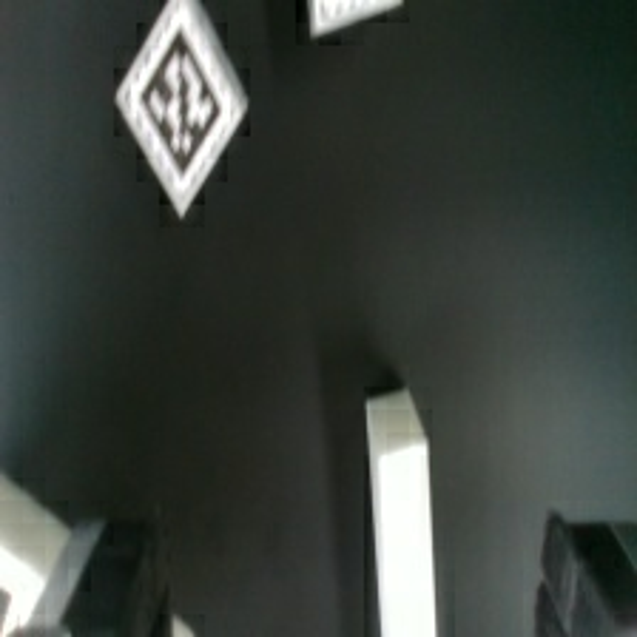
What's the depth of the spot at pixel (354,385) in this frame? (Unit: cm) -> about 21.0 centimetres
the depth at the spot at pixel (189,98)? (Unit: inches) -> about 6.0 inches
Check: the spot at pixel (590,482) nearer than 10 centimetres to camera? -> no
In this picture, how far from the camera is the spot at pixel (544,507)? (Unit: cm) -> about 23.2 centimetres
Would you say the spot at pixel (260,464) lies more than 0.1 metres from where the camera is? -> yes
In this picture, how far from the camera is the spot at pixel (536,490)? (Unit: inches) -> about 9.0 inches
